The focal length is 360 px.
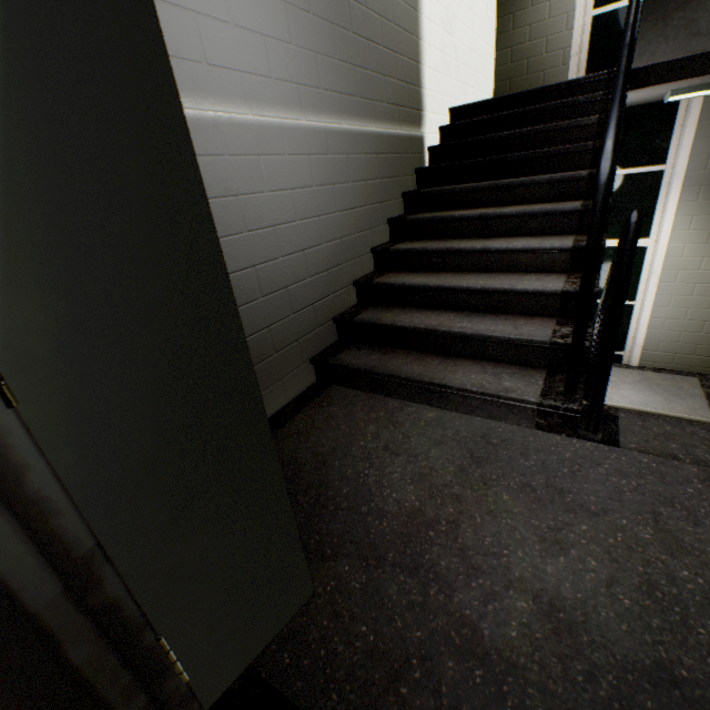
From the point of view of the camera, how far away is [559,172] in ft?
8.76

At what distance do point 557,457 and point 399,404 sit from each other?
0.81 meters

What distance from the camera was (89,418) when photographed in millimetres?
573

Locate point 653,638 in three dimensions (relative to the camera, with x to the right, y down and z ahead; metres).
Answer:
(0.78, 0.74, 0.92)

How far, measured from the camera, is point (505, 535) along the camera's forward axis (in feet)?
4.03

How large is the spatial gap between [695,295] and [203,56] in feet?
19.5

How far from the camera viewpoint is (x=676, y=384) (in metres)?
4.76

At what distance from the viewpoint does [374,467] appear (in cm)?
160

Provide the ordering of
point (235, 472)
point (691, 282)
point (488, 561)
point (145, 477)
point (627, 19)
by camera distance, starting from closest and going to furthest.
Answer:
point (145, 477)
point (235, 472)
point (488, 561)
point (627, 19)
point (691, 282)

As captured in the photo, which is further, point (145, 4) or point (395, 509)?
point (395, 509)

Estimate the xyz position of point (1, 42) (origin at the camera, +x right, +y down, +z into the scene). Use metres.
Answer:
(-0.42, -0.37, 0.43)

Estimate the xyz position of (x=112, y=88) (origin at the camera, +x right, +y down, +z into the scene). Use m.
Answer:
(-0.35, -0.38, 0.51)

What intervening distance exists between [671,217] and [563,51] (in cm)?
243

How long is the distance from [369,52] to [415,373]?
220cm

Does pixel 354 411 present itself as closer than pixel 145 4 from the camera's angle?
No

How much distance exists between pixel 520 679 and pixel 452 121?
170 inches

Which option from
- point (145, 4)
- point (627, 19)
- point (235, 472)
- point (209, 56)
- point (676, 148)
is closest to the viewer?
point (145, 4)

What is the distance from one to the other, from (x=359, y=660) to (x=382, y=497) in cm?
55

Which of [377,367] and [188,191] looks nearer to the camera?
[188,191]

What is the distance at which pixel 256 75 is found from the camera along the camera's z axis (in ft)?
5.53

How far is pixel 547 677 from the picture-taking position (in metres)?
0.88

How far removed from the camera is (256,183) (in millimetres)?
1770

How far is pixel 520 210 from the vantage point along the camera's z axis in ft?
7.76
